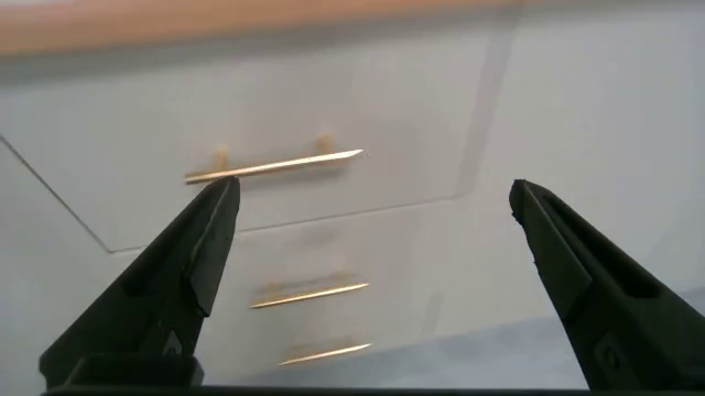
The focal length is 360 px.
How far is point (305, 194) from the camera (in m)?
0.415
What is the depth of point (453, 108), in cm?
37.3
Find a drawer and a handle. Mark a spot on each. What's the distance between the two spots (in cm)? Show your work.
Drawer: at (118, 120), depth: about 30.7 cm
Handle: at (294, 164), depth: about 36.5 cm
Offset in the image plane: about 14.6 cm
Depth offset = 36.5 - 30.7 = 5.8 cm
Straight-line distance = sqrt(offset in the image plane^2 + depth offset^2) = sqrt(14.6^2 + 5.8^2) = 15.7 cm
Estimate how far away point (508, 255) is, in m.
0.608
